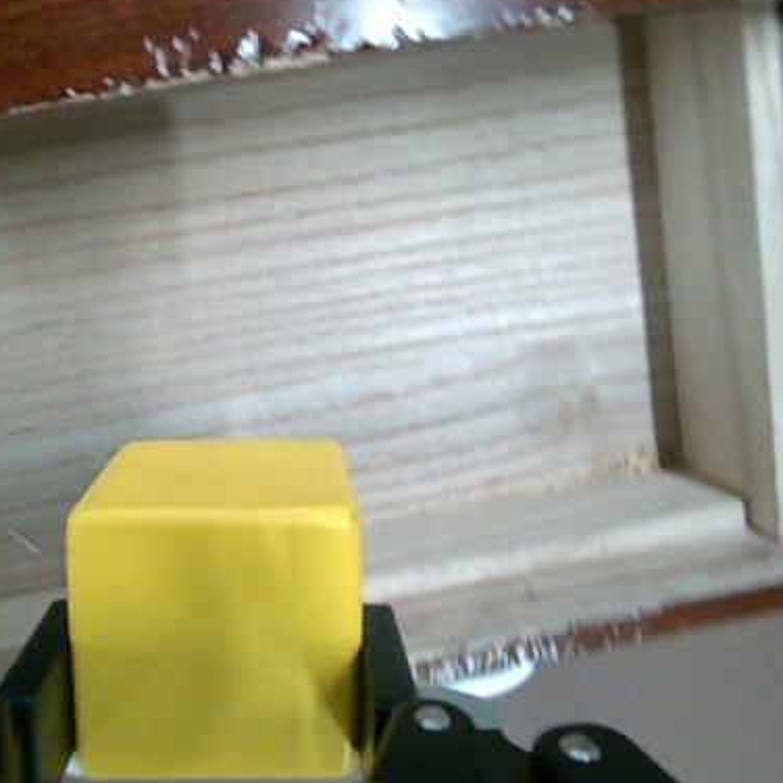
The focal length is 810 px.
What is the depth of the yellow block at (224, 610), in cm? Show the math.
Real span ≈ 4.9 cm
Edges: (69, 610), (361, 610)
Span in pixels = 361 − 69 = 292 px
Depth = focal length × real span ÷ span in pixels = 810 × 4.9 ÷ 292 = 13.6 cm
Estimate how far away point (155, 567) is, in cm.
13.4
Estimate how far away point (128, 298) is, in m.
0.26
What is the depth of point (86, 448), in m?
0.27
